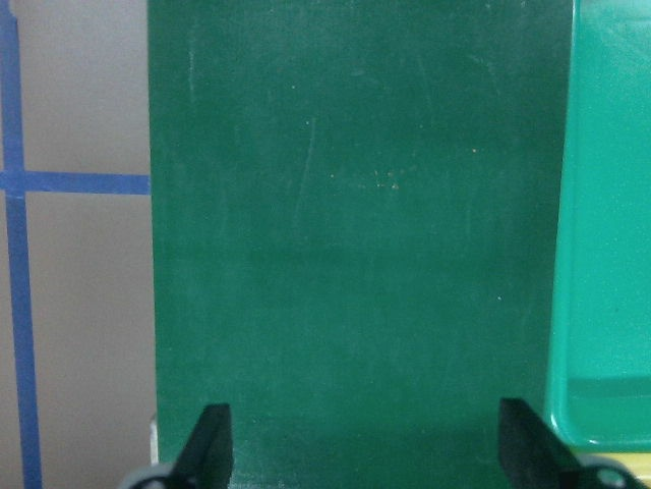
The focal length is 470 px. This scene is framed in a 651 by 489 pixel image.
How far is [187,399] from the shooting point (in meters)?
0.18

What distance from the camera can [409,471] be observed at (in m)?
0.19

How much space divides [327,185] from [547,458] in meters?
0.11

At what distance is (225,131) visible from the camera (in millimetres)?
172

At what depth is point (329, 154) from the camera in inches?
6.85

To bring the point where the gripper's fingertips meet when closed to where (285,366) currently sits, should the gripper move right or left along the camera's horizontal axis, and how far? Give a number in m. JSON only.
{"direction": "left", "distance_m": 0.028}

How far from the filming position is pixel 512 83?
0.17m

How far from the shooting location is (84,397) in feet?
0.83

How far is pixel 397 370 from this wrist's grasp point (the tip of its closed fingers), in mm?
29

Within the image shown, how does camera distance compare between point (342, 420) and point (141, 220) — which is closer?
point (342, 420)

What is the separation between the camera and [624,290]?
0.25 m

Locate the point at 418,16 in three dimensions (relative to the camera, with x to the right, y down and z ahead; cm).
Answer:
(3.2, -8.1, 16.9)

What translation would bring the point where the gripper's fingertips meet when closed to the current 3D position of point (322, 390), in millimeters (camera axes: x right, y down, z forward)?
(-14, -1, 24)

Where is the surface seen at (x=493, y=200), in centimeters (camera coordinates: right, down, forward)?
(6.1, -1.6, 17.5)

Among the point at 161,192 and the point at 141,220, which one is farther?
the point at 141,220

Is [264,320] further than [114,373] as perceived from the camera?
No

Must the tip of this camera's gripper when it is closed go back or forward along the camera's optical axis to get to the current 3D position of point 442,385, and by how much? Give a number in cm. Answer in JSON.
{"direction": "forward", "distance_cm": 2.3}

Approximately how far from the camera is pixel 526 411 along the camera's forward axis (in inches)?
5.36

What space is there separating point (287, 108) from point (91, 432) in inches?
8.09

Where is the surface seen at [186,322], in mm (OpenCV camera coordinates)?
(-53, 29, 179)

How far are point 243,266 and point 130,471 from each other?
15.9 cm

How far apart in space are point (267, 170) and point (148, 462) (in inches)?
7.24

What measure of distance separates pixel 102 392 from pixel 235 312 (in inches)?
4.88

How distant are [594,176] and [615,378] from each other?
110 mm

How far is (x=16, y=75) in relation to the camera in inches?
9.13
